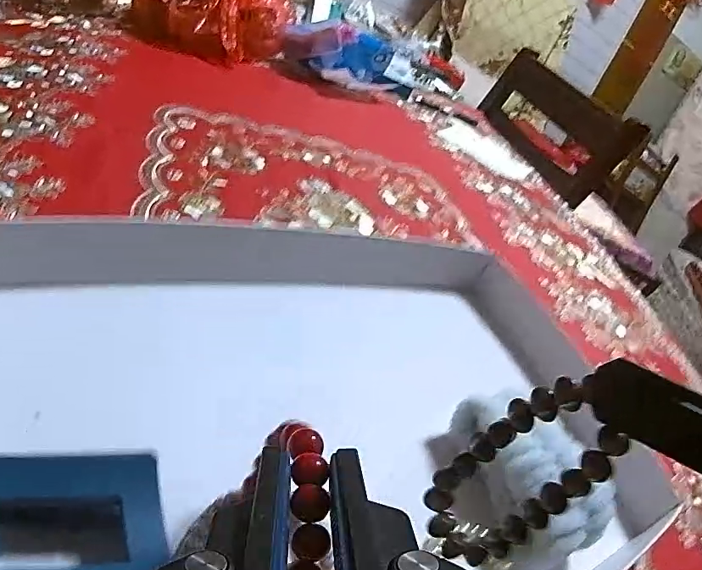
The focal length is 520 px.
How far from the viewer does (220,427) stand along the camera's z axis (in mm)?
192

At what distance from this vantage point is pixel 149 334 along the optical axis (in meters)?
0.211

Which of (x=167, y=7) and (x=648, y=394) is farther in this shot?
(x=167, y=7)

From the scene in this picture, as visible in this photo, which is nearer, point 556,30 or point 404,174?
point 404,174

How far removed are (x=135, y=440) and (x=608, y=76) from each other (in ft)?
12.015

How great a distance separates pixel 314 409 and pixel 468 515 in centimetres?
8.2

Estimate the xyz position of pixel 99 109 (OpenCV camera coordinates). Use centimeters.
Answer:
(-19.4, -14.4, 36.3)

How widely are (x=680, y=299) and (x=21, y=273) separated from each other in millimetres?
2864

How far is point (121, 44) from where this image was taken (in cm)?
51.5

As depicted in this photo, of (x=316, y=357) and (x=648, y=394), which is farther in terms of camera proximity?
(x=316, y=357)

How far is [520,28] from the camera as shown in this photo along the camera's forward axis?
261.6 cm

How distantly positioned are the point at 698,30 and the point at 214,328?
409.8cm

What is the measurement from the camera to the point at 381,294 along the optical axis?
12.15 inches

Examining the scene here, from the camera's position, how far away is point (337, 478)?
105mm

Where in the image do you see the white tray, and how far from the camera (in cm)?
(177, 251), 23.3 cm

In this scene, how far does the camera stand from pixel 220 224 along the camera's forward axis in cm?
24.0

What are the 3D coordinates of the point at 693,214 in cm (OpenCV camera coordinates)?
(229.6, -53.2, 294.7)

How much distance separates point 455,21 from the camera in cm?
252.4
